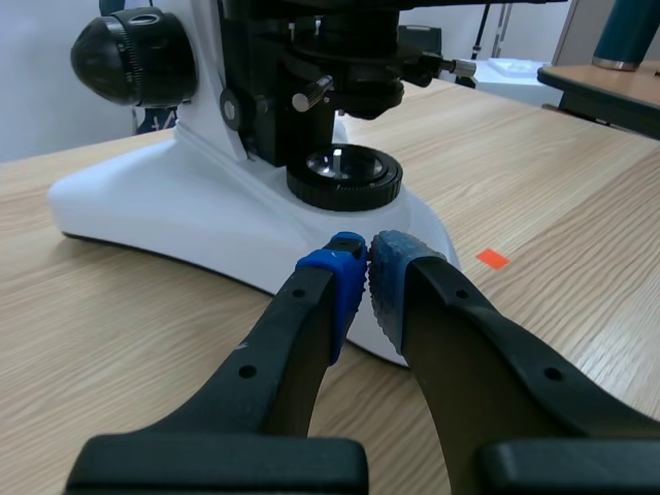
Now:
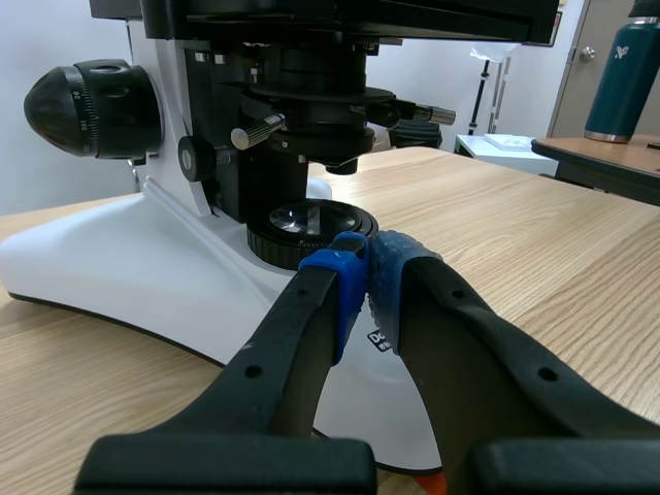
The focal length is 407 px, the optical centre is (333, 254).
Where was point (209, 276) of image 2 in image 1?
[255, 216]
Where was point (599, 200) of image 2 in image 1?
[600, 134]
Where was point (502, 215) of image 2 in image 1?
[506, 150]
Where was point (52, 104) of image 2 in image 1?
[99, 57]
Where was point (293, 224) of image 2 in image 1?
[328, 169]
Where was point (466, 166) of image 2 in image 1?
[471, 99]
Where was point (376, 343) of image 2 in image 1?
hidden
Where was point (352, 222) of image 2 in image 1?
[379, 167]
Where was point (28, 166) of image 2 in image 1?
[19, 100]
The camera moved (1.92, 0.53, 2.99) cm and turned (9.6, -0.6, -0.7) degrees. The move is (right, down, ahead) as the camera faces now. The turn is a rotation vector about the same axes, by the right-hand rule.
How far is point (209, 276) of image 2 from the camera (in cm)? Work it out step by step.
Match in image 1: (255, 216)
Lens distortion: small
Corrected for the turn = (255, 216) rotated by (-9.6, 0.6, 0.7) degrees = (260, 283)
Disparity in x = 260 − 209 = 51 px
Pixels from centre = 260 − 333 = -73 px
Depth = (focal length × move right − pixels from centre × move ahead) / disparity = (407 × 1.92 − (-73) × 2.99) / 51 = (781.44 − (-218.27)) / 51 = 999.71 / 51 = 19.6 cm
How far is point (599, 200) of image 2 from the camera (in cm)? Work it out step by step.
Match in image 1: (600, 134)
Lens distortion: small
Corrected for the turn = (600, 134) rotated by (-9.6, 0.6, 0.7) degrees = (598, 208)
Disparity in y = 208 − 200 = 8 px, too small to triangulate
Depth ≈ 53.8 cm
